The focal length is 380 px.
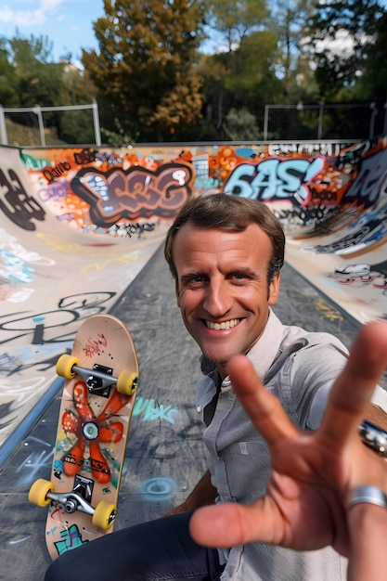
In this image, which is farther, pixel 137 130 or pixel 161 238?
pixel 137 130

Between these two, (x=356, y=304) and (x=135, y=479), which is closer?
(x=135, y=479)

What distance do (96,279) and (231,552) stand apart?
6.50 meters

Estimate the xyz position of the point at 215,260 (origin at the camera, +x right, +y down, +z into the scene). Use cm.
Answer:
(8, -11, 135)

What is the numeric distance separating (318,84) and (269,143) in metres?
15.6

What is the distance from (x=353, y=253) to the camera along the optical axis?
877 cm

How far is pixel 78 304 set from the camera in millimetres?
6051

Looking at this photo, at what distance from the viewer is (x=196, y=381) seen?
3.58 metres

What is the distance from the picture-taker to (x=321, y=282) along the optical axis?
6891mm

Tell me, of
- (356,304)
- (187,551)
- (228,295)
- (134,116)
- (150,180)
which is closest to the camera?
(228,295)

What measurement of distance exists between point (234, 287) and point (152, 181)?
14483mm

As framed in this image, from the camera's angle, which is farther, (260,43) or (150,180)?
(260,43)

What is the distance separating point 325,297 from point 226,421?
4.93m

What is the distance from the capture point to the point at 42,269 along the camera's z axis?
26.6ft

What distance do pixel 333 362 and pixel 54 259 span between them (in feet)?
28.8

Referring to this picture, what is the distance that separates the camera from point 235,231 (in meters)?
1.37

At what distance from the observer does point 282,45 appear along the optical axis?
97.9 feet

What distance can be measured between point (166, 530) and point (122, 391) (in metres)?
0.67

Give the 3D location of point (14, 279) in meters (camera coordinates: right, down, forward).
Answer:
(-3.36, -0.20, 7.09)

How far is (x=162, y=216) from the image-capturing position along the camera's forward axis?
1454 cm

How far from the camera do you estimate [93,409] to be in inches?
86.1

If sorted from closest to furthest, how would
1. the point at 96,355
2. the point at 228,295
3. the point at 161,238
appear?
the point at 228,295, the point at 96,355, the point at 161,238

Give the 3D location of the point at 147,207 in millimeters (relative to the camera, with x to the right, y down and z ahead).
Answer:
(-1798, -3218, 14664)
